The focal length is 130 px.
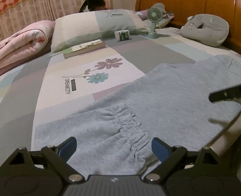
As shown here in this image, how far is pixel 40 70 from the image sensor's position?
0.584 m

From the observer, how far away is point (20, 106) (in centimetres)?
35.6

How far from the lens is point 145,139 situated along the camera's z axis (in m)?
0.188

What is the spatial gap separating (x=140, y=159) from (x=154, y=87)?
20.9 centimetres

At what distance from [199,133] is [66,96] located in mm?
352

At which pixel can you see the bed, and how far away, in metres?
(27, 98), 0.389 metres

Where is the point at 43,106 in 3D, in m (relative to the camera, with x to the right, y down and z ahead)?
(-0.223, 0.020, 0.339)

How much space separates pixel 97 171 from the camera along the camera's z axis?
6.75 inches

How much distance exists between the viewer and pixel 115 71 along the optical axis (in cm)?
45.2

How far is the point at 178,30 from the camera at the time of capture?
0.962m

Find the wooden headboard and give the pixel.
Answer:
(195, 4)

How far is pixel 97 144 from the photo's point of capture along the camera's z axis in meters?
0.207

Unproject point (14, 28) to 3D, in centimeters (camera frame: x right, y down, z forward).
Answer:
(-199.4, -139.5, 162.8)

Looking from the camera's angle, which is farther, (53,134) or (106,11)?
(106,11)

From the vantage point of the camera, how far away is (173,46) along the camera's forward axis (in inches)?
24.30

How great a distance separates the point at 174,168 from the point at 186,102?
0.244 m

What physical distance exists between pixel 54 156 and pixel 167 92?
0.294 metres

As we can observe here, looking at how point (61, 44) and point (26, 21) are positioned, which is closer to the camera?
point (61, 44)

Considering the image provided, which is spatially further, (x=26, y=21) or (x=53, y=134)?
(x=26, y=21)
